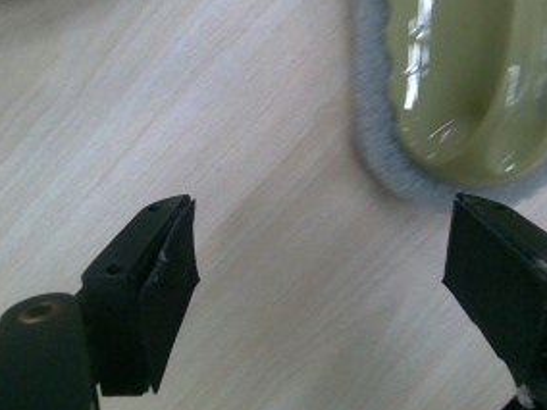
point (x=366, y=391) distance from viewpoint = 179 millimetres
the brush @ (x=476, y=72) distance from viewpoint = 133 millimetres
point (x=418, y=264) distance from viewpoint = 173 millimetres
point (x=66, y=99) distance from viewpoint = 155 millimetres
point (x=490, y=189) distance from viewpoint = 151 millimetres
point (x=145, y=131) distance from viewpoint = 159 millimetres
